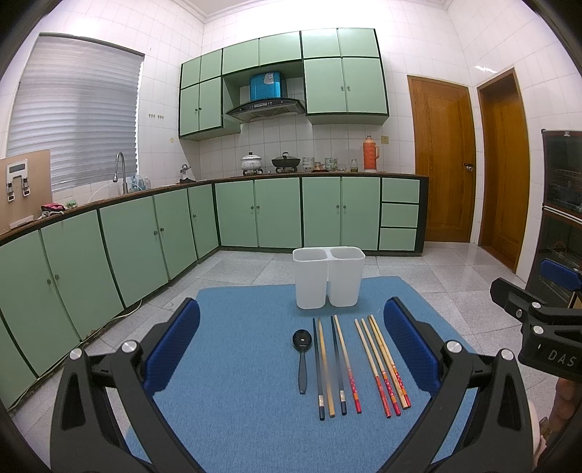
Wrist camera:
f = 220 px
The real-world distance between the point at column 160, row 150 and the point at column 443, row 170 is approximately 10.6 ft.
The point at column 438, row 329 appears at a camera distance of 1.2 ft.
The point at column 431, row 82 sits 5.9 ft from the camera.
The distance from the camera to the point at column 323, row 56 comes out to 5.4 ft.
